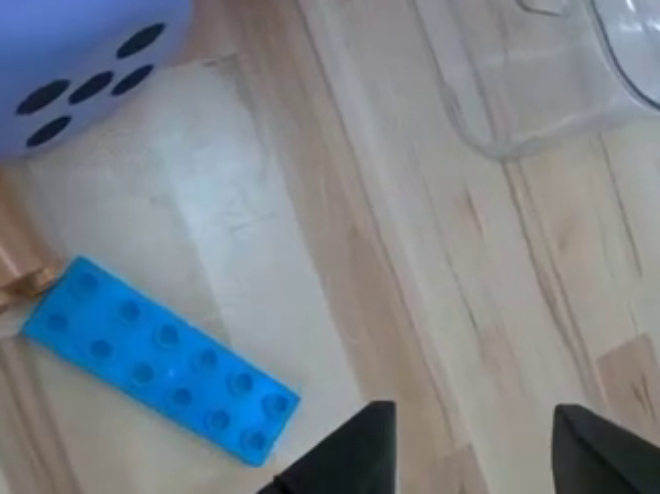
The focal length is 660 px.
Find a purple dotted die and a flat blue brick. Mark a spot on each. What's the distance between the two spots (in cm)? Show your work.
Purple dotted die: at (13, 21), depth ≈ 16.0 cm
Flat blue brick: at (162, 361), depth ≈ 23.8 cm
Gap in the image plane ≈ 8.9 cm
Depth gap = 23.8 − 16.0 = 7.8 cm
Straight-line distance = √(gap in the image plane² + depth gap²) = √(8.9² + 7.8²) = 11.8 cm
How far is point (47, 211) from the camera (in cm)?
23.3
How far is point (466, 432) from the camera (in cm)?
31.1
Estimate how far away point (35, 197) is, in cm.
23.1
